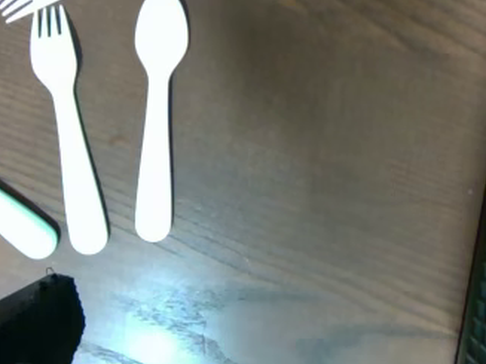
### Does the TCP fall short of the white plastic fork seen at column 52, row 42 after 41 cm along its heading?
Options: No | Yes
No

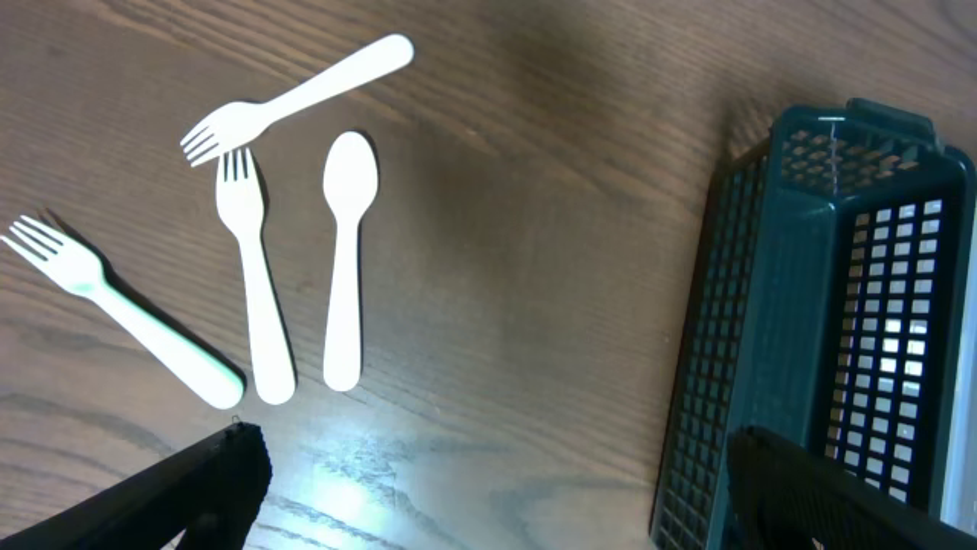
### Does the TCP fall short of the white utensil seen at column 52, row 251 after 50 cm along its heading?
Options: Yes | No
No

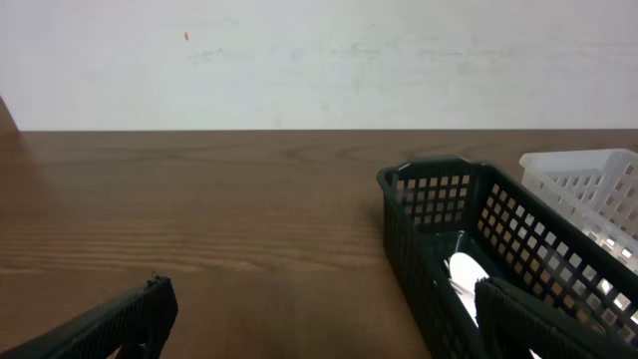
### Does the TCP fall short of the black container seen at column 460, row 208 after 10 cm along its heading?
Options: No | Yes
Yes

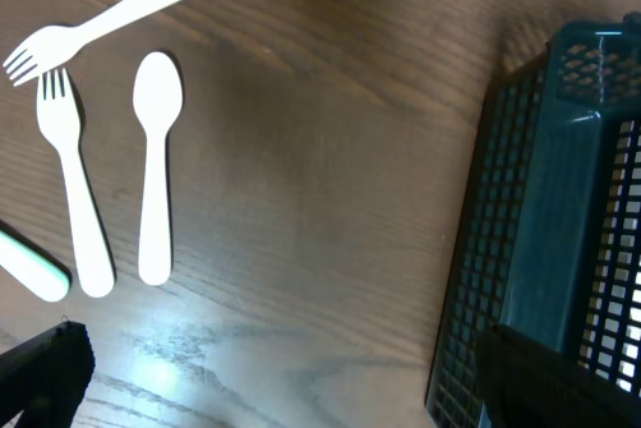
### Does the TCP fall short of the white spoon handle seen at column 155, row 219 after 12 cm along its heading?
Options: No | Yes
Yes

